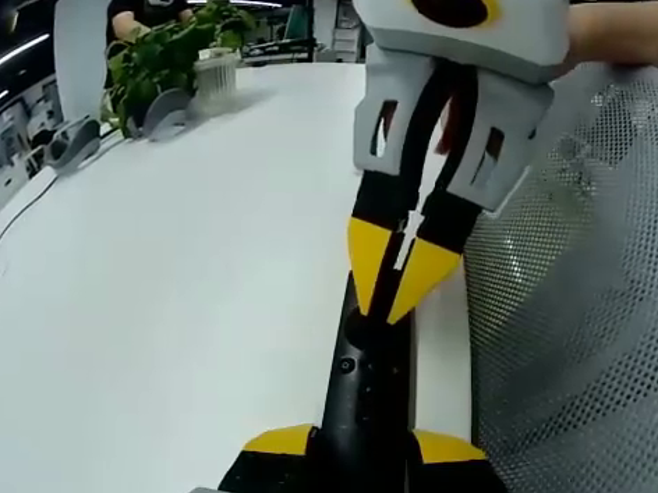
Q1. Pixel [317, 188] — depth?
A1. approximately 0.273 m

Q2. Which one is less deep in the scene, pixel [332, 364] or pixel [159, 99]?
A2. pixel [332, 364]

Q3. Where along the depth axis is pixel [273, 279], counting from the camera?
A3. approximately 0.189 m

Q4. Along the viewing direction, how far away is pixel [386, 265]?
A4. approximately 0.133 m

Q5. Would you say pixel [289, 314] is behind pixel [549, 68], depth-wise, from the camera's view?
A5. yes

